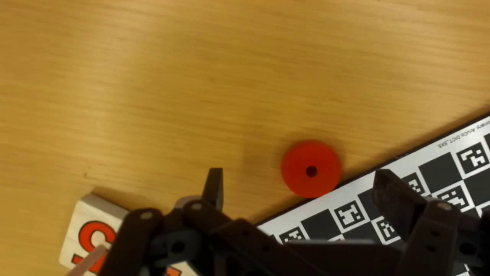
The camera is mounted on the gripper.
the orange-red disc @ (x=309, y=160) est. width ... 3.6 cm
